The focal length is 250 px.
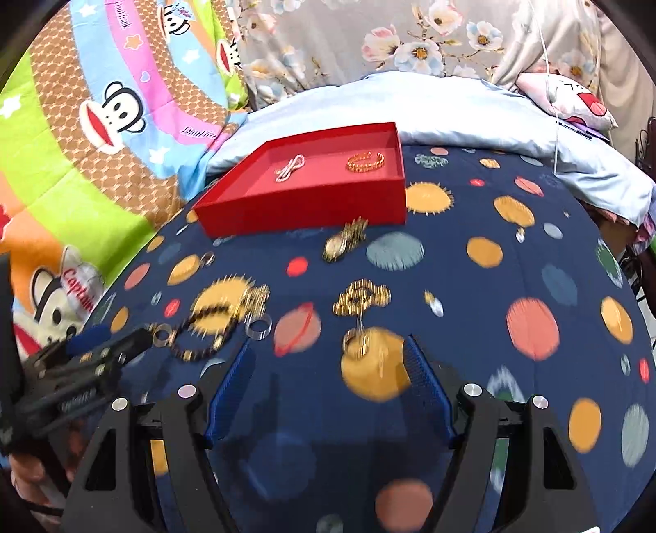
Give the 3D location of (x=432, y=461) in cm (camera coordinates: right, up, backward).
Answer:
(5.4, -9.8, -10.0)

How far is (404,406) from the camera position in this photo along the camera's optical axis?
12.6 cm

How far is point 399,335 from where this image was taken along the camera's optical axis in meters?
0.159

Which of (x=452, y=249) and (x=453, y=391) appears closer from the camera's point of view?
(x=453, y=391)

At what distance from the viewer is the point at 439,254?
200 mm

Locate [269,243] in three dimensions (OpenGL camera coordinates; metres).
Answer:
(-0.063, 0.034, -0.259)

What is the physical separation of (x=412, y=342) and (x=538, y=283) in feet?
0.470

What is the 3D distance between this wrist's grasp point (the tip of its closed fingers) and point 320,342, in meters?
0.041

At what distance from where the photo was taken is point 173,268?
0.275m

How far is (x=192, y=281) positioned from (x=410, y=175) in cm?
29.6

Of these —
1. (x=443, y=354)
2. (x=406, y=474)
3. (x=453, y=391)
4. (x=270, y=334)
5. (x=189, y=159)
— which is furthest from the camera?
(x=189, y=159)

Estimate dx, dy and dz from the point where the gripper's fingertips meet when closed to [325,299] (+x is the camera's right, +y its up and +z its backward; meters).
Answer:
(-0.004, 0.019, -0.065)

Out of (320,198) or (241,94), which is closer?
(320,198)

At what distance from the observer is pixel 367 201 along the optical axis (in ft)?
0.728

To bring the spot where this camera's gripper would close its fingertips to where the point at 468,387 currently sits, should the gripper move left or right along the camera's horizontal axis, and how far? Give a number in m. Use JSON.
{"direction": "right", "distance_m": 0.046}

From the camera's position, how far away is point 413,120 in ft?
1.328

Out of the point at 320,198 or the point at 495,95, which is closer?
the point at 320,198

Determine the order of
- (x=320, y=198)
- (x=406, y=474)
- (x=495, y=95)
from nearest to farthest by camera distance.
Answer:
(x=406, y=474) < (x=320, y=198) < (x=495, y=95)

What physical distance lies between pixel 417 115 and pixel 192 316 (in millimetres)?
535

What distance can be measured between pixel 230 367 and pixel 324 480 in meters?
0.085

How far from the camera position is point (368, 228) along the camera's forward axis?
24.0 centimetres

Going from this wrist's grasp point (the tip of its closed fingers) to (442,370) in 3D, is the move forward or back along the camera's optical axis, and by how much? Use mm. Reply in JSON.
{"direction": "back", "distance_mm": 46}

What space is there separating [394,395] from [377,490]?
5.8cm

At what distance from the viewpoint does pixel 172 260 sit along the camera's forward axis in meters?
0.288

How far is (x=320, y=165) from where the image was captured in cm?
38.3

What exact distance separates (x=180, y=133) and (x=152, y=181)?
0.202 metres

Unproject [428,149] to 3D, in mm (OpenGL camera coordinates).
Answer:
(166, 212, -366)
